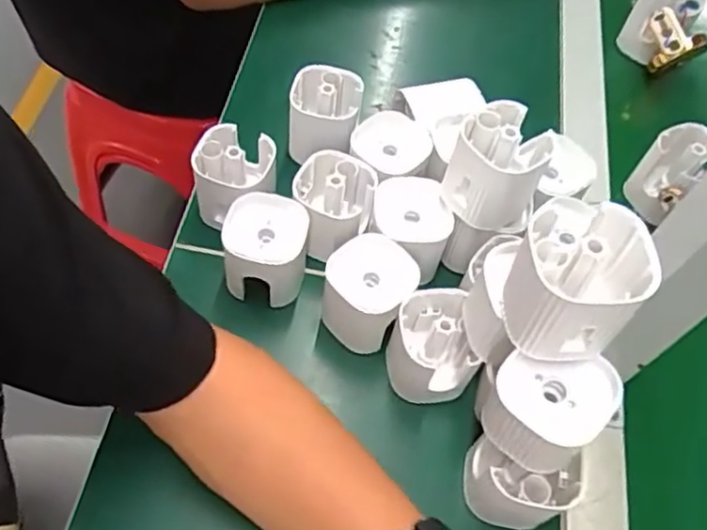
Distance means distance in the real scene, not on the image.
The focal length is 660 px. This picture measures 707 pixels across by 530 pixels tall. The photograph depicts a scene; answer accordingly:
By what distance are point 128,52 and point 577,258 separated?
0.650 meters

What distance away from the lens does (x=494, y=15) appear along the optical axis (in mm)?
719

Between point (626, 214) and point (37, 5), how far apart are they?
0.749 meters

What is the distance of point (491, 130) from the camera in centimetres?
42.1

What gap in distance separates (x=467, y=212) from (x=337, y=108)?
5.84 inches

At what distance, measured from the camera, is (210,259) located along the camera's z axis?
1.656 ft

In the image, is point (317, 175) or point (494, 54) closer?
point (317, 175)

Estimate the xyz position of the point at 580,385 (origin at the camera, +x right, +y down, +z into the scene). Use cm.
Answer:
(11.5, 6.1, 34.1)

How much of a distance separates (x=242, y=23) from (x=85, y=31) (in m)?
0.237

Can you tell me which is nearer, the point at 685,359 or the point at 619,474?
the point at 619,474

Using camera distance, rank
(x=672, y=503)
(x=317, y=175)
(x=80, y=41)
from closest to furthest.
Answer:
(x=317, y=175) < (x=672, y=503) < (x=80, y=41)

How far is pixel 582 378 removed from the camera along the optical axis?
0.342 meters

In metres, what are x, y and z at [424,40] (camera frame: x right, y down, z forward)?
(0.077, -0.245, 0.728)

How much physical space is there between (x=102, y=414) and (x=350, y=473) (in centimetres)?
34.5

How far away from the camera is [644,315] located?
39.3cm

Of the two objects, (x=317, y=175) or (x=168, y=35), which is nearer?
(x=317, y=175)

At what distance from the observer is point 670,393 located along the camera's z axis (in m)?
0.537

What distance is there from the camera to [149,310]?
0.333 metres

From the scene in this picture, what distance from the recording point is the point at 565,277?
0.987ft

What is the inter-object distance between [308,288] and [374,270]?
0.080 meters

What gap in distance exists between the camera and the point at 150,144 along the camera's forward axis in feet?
3.218

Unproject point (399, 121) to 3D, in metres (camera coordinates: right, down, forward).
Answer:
(0.035, -0.109, 0.507)

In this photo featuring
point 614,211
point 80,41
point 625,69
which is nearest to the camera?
point 614,211
